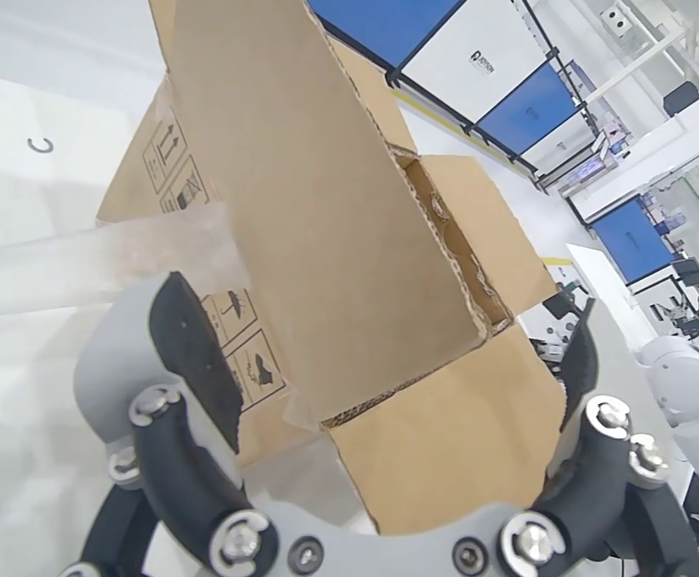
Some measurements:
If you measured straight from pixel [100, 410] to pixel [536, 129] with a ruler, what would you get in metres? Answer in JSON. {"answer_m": 5.08}
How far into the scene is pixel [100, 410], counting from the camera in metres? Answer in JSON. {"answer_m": 0.09}
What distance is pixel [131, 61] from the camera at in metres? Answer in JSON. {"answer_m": 1.34}
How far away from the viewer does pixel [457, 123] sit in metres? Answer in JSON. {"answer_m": 3.81}
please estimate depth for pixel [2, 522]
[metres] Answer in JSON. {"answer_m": 0.22}
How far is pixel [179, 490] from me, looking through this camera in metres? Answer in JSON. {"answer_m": 0.07}
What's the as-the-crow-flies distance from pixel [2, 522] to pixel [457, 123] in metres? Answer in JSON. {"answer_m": 4.21}
